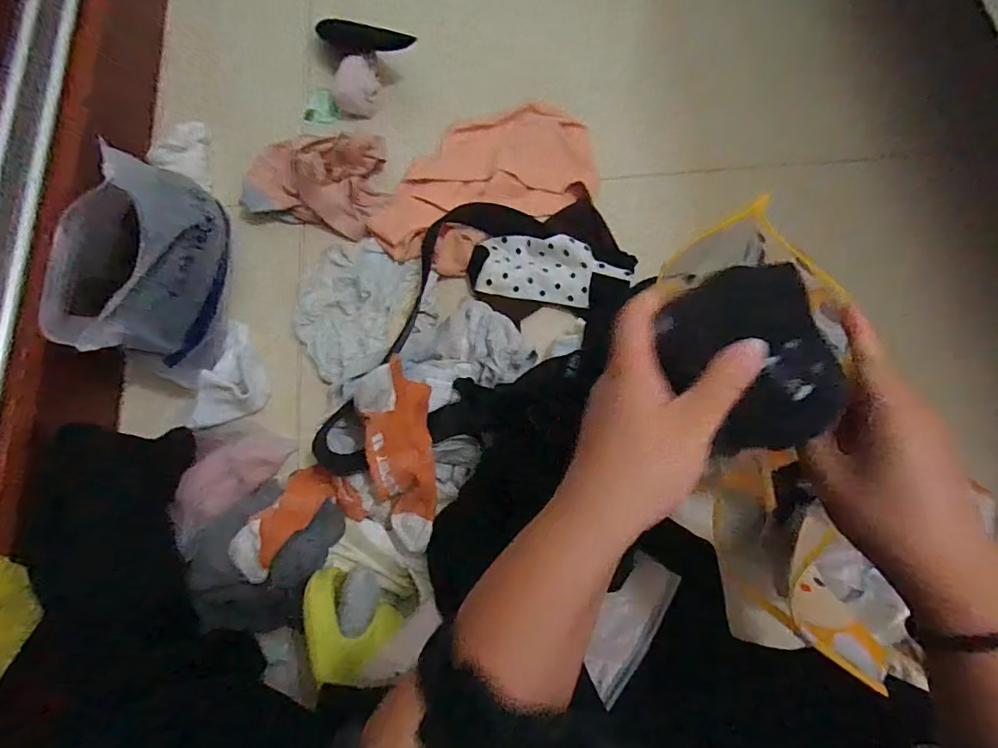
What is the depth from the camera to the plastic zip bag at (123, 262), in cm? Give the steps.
Opposite edges: (144, 159), (81, 351)
Real size across the view ≈ 18.5 cm
Apparent size = √((144 - 81)² + (351 - 159)²) = 202 px
Focal length ≈ 500 px
Depth = focal length · real size / apparent size = 500 · 18.5 / 202 = 45.8 cm
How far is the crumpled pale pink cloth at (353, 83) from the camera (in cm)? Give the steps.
Opposite edges: (355, 55), (356, 118)
Real size across the view ≈ 7.7 cm
Apparent size = √((356 - 355)² + (118 - 55)²) = 63 px
Depth = focal length · real size / apparent size = 500 · 7.7 / 63 = 61.1 cm
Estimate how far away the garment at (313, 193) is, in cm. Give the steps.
Opposite edges: (240, 196), (386, 197)
Real size across the view ≈ 16.2 cm
Apparent size = √((386 - 240)² + (197 - 196)²) = 146 px
Depth = focal length · real size / apparent size = 500 · 16.2 / 146 = 55.5 cm
